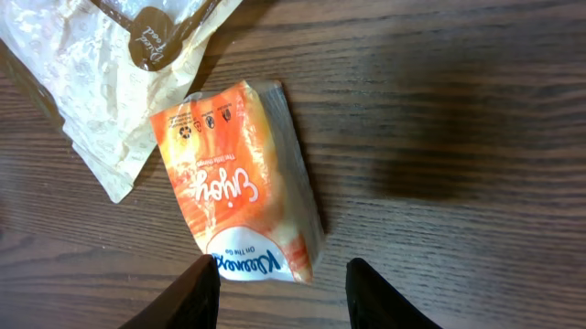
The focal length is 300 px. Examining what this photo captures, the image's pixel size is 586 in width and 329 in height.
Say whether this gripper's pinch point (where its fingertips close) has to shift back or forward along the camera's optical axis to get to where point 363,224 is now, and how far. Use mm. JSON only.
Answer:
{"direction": "forward", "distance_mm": 30}

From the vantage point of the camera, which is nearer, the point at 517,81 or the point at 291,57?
the point at 517,81

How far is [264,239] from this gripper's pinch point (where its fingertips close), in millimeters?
17

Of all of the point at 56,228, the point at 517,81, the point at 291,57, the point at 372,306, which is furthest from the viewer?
the point at 56,228

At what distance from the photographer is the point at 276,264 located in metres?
0.108

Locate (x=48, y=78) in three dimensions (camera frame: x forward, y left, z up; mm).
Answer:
(120, 98, 35)

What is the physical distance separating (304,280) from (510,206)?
3.02 inches

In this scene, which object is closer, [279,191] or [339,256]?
[279,191]

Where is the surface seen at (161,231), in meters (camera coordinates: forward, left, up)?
(0.172, 0.075, -0.040)

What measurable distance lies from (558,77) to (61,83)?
0.578ft

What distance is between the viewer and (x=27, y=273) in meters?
0.253

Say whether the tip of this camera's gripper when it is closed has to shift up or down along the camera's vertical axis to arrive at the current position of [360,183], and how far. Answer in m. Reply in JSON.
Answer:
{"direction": "up", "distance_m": 0.027}

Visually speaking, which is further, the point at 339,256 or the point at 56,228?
the point at 56,228

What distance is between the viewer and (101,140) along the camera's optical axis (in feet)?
0.443

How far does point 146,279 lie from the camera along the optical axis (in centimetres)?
19.2

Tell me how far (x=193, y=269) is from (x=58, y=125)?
0.141 meters

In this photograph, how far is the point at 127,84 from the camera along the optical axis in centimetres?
11.9

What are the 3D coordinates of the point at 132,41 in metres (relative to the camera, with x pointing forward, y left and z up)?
(0.113, 0.060, 0.047)

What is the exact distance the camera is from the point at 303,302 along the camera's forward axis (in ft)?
0.489

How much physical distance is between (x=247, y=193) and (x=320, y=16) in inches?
2.69

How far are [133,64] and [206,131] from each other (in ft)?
0.140

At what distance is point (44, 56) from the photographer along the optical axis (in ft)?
0.379

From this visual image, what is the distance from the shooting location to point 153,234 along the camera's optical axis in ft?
0.577

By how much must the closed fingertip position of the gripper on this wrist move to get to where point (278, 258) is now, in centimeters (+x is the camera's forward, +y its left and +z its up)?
(1.2, 0.4, 0.1)

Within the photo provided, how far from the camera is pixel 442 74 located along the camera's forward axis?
9.7 centimetres

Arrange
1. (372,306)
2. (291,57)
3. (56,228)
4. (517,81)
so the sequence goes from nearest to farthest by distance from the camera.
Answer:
(372,306), (517,81), (291,57), (56,228)

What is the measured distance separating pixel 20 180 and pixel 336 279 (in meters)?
0.232
